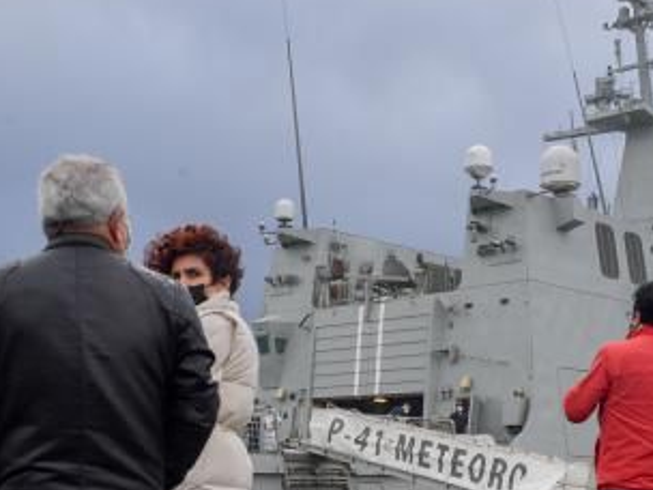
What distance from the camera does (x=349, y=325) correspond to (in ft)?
76.6

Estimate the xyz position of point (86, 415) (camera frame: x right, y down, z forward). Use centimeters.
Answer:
(-50, 36, 249)

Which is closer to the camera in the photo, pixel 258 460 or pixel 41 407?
pixel 41 407

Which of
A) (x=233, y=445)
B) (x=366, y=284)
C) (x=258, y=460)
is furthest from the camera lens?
(x=366, y=284)

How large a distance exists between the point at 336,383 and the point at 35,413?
68.2ft

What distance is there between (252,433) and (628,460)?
17015 millimetres

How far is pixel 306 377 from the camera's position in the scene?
23.7 meters

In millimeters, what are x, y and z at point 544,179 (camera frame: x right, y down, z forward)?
(4038, -1200, 21957)

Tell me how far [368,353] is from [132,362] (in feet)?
66.9

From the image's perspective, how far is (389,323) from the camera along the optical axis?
22.7 meters

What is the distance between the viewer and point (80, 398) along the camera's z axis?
2.49m

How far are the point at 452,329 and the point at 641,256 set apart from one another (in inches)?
185

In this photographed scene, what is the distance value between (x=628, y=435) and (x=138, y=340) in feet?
9.19

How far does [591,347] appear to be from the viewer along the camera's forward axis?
2170 cm

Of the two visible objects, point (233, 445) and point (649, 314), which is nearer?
point (233, 445)

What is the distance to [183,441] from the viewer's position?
2669mm

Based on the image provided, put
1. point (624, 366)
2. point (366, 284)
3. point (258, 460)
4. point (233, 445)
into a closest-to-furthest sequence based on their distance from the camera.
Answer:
1. point (233, 445)
2. point (624, 366)
3. point (258, 460)
4. point (366, 284)

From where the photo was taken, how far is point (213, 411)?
2.70 metres

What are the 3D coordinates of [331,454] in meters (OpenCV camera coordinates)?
(0.09, 3.38, 18.99)

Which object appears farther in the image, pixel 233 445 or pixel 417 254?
pixel 417 254

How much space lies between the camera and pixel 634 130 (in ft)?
96.0

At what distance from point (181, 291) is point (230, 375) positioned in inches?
23.5

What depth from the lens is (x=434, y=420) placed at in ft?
69.7
